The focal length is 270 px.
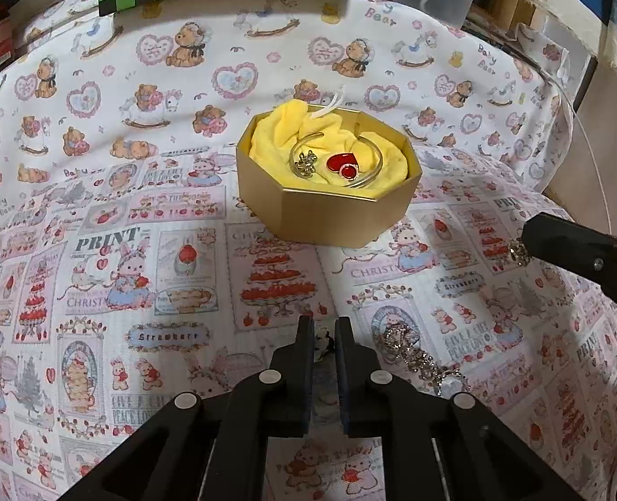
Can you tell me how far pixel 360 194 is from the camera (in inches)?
5.85

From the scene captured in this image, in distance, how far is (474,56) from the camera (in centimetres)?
18.0

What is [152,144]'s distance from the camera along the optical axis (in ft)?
0.66

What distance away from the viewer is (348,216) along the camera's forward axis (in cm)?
14.6

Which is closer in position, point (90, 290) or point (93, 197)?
point (90, 290)

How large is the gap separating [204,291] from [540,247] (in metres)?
0.16

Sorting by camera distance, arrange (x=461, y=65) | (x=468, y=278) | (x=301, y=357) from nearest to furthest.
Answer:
(x=301, y=357)
(x=468, y=278)
(x=461, y=65)

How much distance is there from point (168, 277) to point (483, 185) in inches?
11.27

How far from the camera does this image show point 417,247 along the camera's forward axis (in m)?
0.17

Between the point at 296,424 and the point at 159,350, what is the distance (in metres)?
0.08

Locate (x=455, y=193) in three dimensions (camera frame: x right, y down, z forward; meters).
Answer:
(0.134, -0.053, 0.221)

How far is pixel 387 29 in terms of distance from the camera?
162 mm

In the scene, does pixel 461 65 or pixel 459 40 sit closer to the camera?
pixel 459 40

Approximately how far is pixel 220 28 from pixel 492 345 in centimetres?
27.8

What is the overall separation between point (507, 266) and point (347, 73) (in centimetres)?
20.5

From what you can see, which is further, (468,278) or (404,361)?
(468,278)

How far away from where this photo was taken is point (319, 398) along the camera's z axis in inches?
4.31

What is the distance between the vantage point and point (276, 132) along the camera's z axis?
18.9 centimetres

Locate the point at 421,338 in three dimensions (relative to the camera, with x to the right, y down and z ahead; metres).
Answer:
(0.061, 0.048, 0.133)

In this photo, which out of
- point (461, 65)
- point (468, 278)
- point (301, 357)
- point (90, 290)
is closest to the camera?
point (301, 357)

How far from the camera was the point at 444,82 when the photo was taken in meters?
0.21

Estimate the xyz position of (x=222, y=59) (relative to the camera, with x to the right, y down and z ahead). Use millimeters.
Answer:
(-67, -143, 161)

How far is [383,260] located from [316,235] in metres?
0.04
